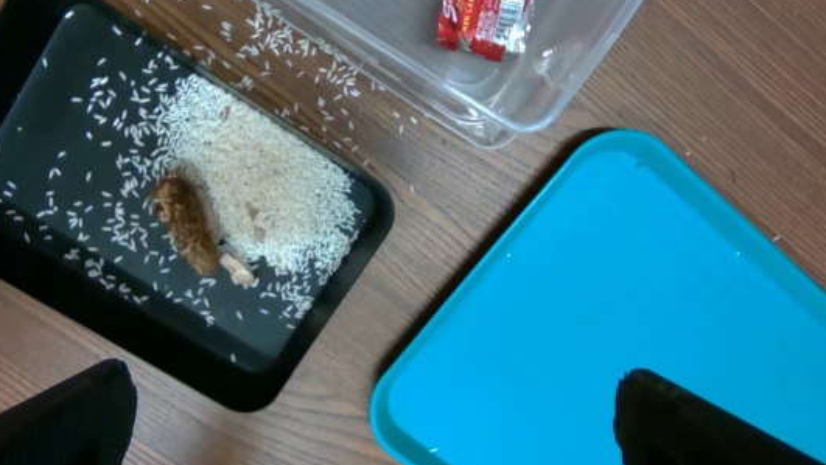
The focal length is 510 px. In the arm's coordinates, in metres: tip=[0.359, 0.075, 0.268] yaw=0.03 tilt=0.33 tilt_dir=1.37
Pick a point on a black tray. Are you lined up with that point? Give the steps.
Black tray: pixel (8, 122)
Going straight down, the gripper lands at: (349, 207)
Error right in the picture: about -0.230 m
Error up in the picture: about 0.058 m
Picture right, in the arm's axes = (cos(yaw), sin(yaw)) = (cos(0.03), sin(0.03)) = (1.000, 0.030)
Picture up, in the arm's axes = (-sin(yaw), cos(yaw)) = (-0.030, 1.000)
Move = error right * picture right + error up * picture up = -0.230 * (1.000, 0.030) + 0.058 * (-0.030, 1.000) = (-0.232, 0.051) m
Goal = tip + move = (0.359, 0.075) + (-0.232, 0.051) = (0.127, 0.126) m
Distance to move = sqrt((-0.232)^2 + 0.051^2) = 0.238 m
Lined up (within 0.02 m)? 0.238 >= 0.02, so no
